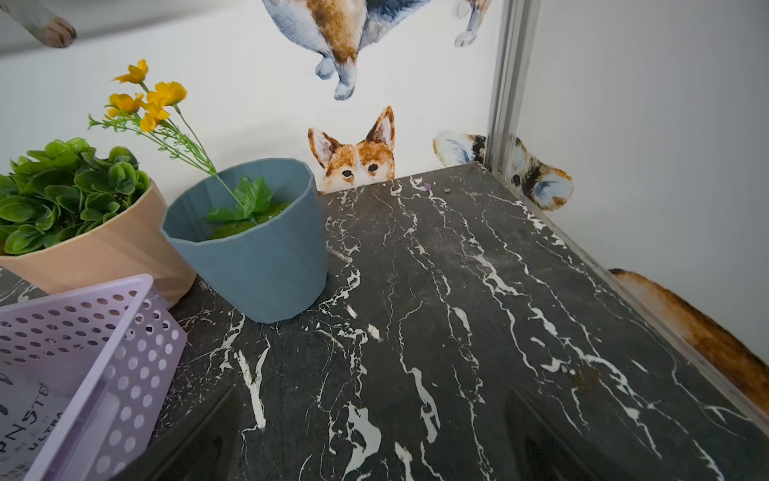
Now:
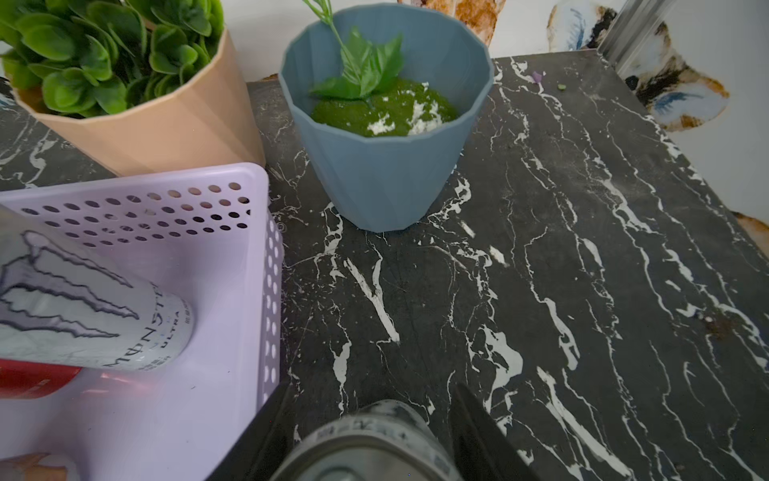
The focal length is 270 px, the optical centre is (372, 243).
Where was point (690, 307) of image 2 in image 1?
[554, 361]
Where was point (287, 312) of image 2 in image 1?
[170, 408]
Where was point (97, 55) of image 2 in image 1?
[46, 215]
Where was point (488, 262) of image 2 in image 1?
[364, 339]
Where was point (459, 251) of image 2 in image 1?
[340, 332]
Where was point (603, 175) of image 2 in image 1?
[477, 251]
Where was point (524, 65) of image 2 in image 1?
[419, 180]
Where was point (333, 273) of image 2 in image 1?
[222, 365]
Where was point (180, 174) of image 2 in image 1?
[89, 288]
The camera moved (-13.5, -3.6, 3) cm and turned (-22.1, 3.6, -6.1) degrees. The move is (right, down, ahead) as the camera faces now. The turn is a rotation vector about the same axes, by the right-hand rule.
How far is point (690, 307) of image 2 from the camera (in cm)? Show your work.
Same point in image 1: (554, 361)
Lens distortion: small, but non-square pixels can throw off triangulation
Depth by eye ≈ 22.4 cm
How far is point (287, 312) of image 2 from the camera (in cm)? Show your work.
Same point in image 1: (170, 408)
Lens distortion: small, but non-square pixels can throw off triangulation
Depth by eye ≈ 23.0 cm
